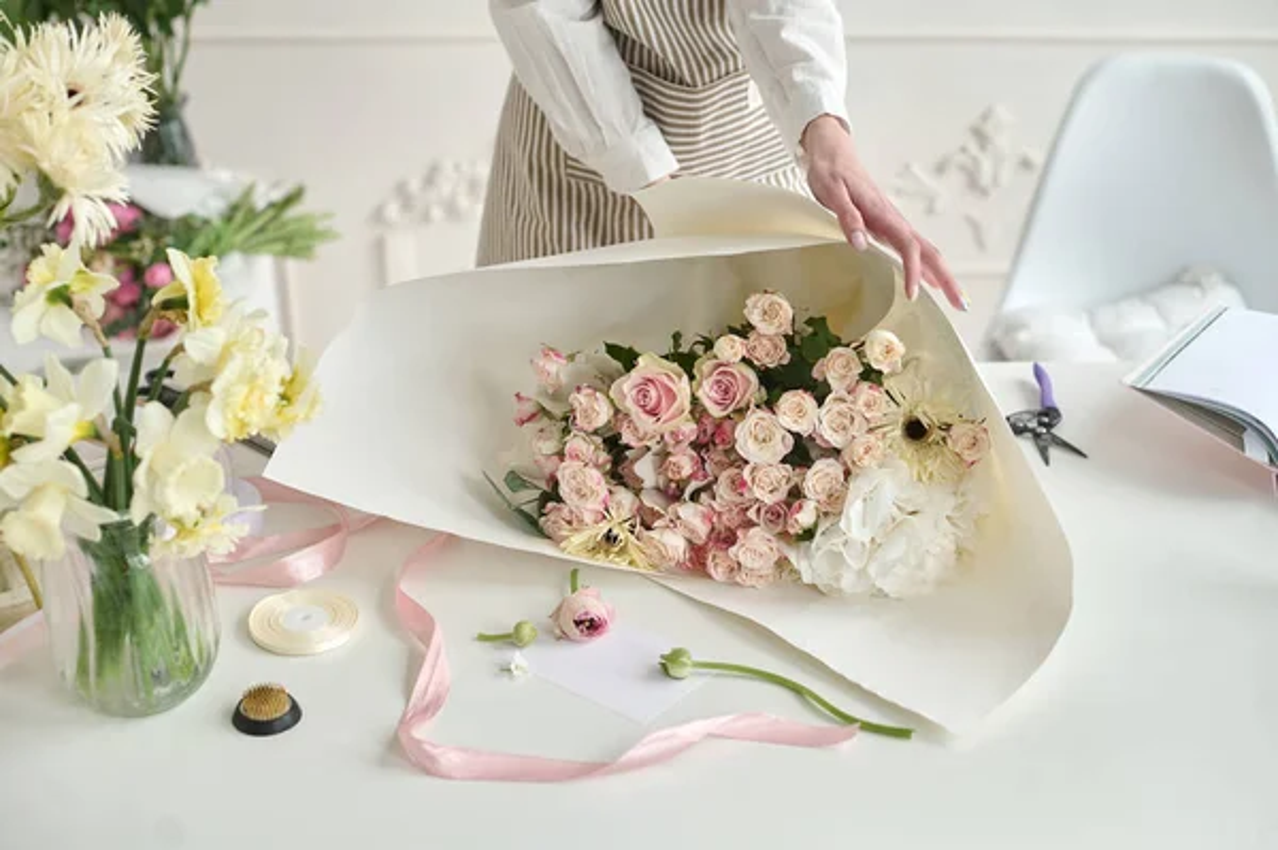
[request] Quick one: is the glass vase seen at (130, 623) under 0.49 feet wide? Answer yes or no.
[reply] Yes
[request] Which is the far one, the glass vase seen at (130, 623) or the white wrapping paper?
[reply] white wrapping paper
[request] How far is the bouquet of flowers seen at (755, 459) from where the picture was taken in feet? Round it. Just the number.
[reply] 5
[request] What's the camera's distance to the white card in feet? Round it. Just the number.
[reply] 5
